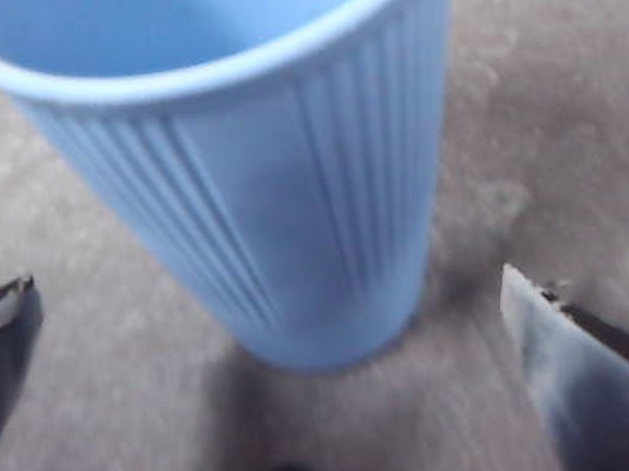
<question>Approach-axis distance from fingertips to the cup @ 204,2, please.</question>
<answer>4.8 cm</answer>
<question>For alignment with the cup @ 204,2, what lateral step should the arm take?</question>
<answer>left 1.7 cm</answer>
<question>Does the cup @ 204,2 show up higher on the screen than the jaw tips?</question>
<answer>yes</answer>
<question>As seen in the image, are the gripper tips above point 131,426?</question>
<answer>yes</answer>
